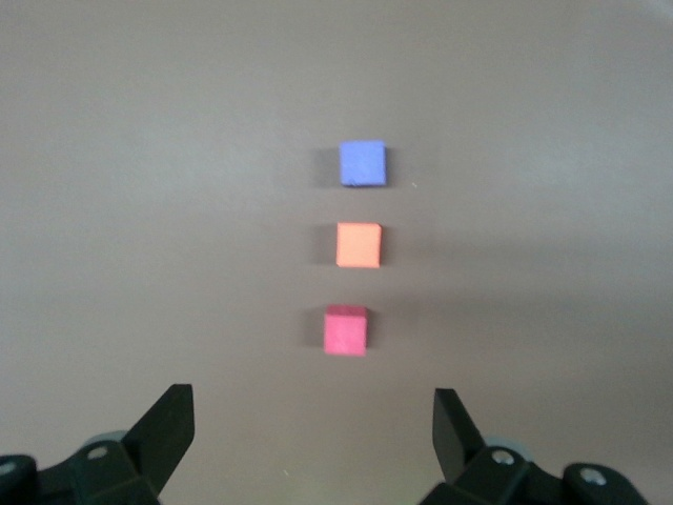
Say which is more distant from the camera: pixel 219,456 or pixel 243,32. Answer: pixel 219,456
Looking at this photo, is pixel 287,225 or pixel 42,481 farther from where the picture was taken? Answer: pixel 287,225
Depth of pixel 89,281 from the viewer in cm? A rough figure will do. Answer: 66cm
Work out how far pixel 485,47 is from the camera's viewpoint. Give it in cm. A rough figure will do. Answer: 60cm
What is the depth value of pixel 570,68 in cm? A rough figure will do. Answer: 60cm
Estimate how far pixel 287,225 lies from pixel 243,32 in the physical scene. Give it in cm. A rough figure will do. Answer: 30cm
